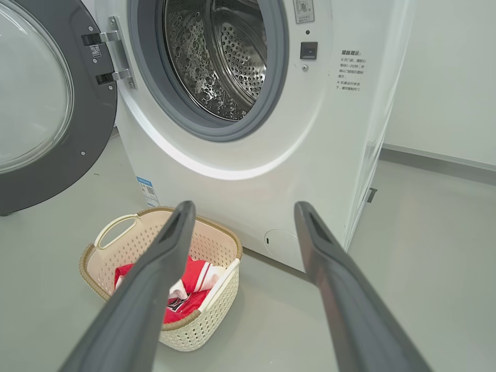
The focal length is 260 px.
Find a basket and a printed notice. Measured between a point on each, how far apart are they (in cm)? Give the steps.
Basket: pixel (215, 247), depth ≈ 53.7 cm
Printed notice: pixel (351, 63), depth ≈ 29.5 cm
Gap in the image plane ≈ 30.7 cm
Depth gap = 53.7 - 29.5 = 24.2 cm
Distance = √(gap in the image plane² + depth gap²) = √(30.7² + 24.2²) = 39.1 cm
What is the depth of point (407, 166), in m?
0.92
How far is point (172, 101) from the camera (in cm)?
51.0
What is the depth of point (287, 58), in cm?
34.7
